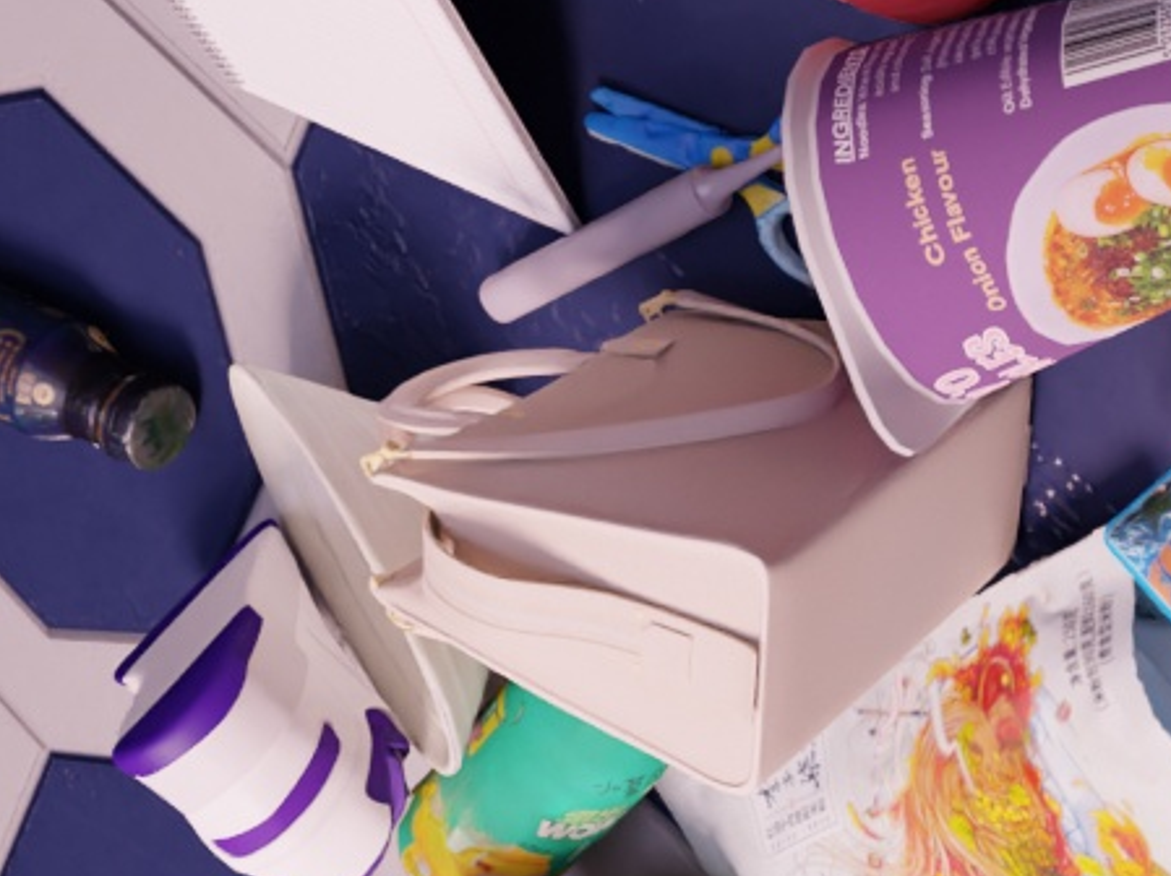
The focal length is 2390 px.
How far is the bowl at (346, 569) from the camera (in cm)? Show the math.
Edges: (278, 372), (452, 771)
True size parallel to the image plane ≈ 16.7 cm
Apparent size = sqrt((452 - 278)^2 + (771 - 372)^2) = 435 px
Depth = focal length * true size / apparent size = 2390 * 16.7 / 435 = 91.8 cm
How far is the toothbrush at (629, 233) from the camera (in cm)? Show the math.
Edges: (485, 309), (781, 152)
True size parallel to the image plane ≈ 11.7 cm
Apparent size = sqrt((781 - 485)^2 + (309 - 152)^2) = 335 px
Depth = focal length * true size / apparent size = 2390 * 11.7 / 335 = 83.5 cm
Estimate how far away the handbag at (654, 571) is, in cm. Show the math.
Edges: (363, 462), (1029, 462)
True size parallel to the image plane ≈ 21.3 cm
Apparent size = 1029 - 363 = 666 px
Depth = focal length * true size / apparent size = 2390 * 21.3 / 666 = 76.4 cm
